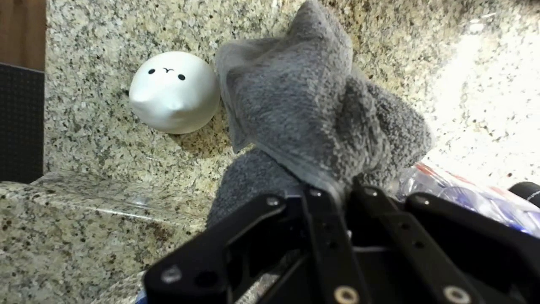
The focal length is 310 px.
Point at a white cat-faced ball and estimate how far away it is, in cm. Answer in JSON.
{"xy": [175, 92], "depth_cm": 37.2}
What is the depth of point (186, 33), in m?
0.482
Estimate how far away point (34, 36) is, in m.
1.238
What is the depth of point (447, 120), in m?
0.544
